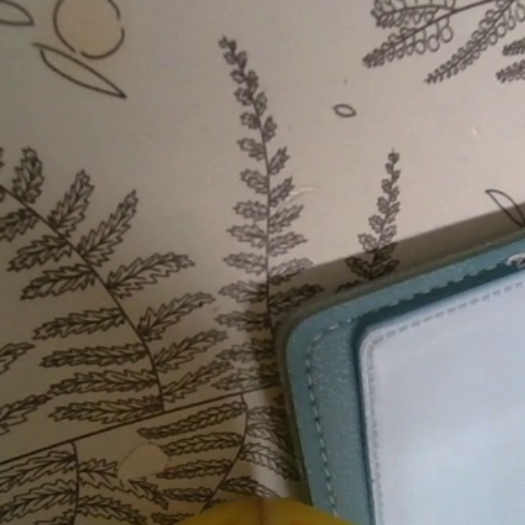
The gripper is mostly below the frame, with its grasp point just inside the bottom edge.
Operator: How far left or right of the fingertips is the card holder at [503, 402]?
A) left by 1.7 inches
B) right by 1.7 inches
Robot: B) right by 1.7 inches
Operator: What's the along-axis gap between the gripper tips and the card holder at [503, 402]?
Robot: 0.5 inches
